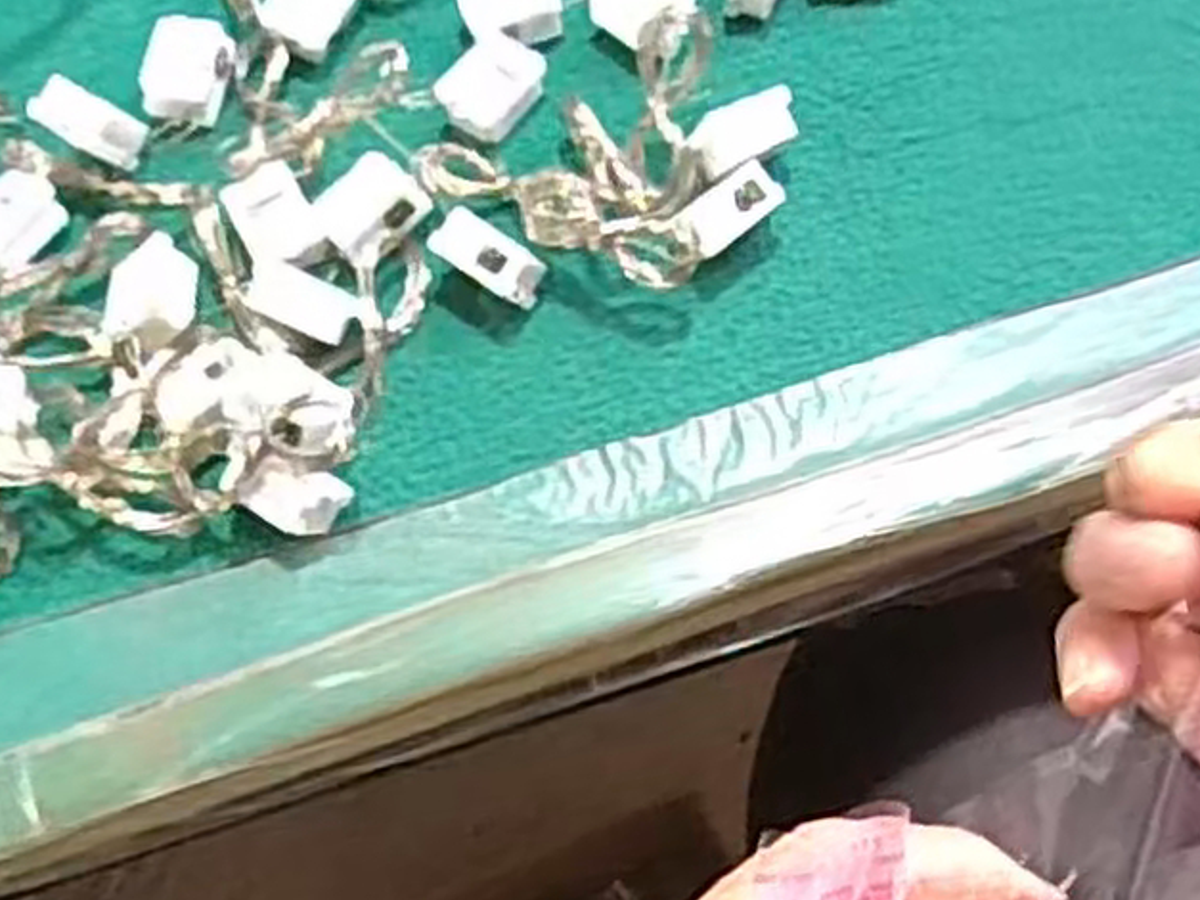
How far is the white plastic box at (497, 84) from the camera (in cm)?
39.5
